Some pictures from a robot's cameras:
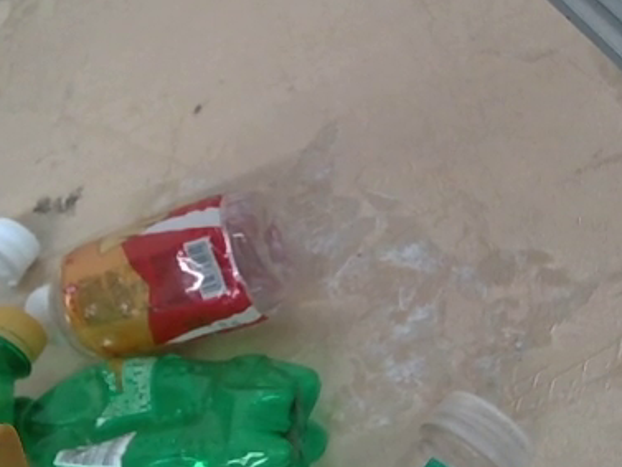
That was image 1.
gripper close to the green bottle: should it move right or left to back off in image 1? right
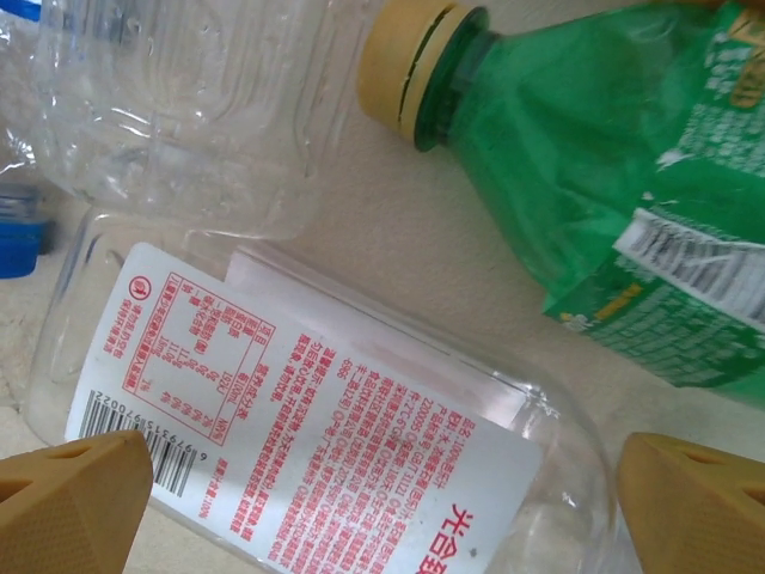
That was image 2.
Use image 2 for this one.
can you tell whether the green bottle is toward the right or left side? right
